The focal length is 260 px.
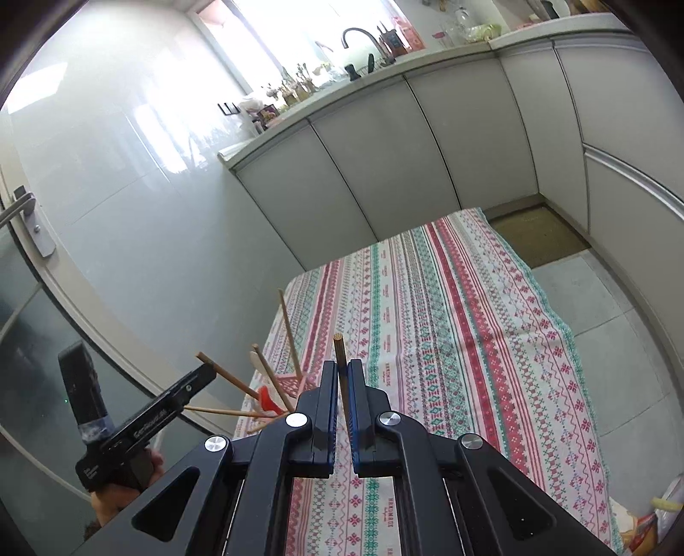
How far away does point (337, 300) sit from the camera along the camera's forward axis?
0.62 m

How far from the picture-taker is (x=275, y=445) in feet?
0.23

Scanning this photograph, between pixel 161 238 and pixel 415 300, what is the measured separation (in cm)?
70.4

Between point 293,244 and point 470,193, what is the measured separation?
84.8cm

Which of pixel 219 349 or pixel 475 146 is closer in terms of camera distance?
pixel 219 349

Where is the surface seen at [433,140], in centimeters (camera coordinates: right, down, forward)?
(34.4, -61.4, 83.3)

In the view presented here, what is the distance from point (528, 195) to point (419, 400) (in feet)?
3.61

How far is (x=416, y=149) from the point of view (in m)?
0.87

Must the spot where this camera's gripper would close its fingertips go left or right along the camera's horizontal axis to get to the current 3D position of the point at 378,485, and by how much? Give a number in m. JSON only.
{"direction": "right", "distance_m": 0.045}

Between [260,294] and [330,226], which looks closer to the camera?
[260,294]

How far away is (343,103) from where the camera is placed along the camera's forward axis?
0.78 meters

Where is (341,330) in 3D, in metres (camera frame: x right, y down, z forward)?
(-0.004, 0.063, 0.546)

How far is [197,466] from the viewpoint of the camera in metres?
0.05

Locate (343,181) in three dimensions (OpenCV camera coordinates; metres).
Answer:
(0.000, -0.487, 0.997)

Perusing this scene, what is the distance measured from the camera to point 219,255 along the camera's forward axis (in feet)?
2.73

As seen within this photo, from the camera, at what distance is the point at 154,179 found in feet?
2.01

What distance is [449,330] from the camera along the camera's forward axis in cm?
40.8

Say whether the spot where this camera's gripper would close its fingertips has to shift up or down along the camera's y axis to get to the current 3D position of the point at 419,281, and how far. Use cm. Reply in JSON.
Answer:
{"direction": "up", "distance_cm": 7.6}

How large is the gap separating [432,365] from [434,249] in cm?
30.6

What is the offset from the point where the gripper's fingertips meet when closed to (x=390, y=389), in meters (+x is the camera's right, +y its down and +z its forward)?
(0.071, 0.100, 0.254)

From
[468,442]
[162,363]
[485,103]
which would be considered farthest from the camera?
[485,103]

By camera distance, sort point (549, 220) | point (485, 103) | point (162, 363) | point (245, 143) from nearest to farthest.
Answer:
point (162, 363) < point (485, 103) < point (549, 220) < point (245, 143)

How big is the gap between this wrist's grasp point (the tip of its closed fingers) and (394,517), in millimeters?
262

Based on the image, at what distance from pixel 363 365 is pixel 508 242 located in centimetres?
86.2

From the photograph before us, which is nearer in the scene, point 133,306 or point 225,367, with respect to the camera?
point 133,306

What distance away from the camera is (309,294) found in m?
0.71

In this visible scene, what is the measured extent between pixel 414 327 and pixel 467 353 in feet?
0.39
